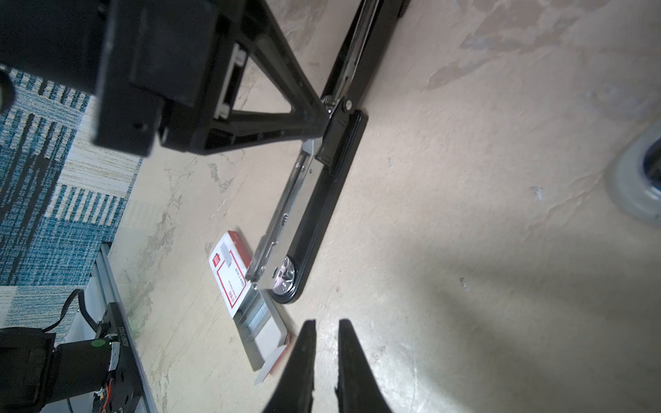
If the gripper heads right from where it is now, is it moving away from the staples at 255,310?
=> Yep.
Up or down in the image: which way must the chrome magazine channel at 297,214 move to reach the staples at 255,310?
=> Down.
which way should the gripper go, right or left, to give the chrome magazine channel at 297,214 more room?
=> Right.
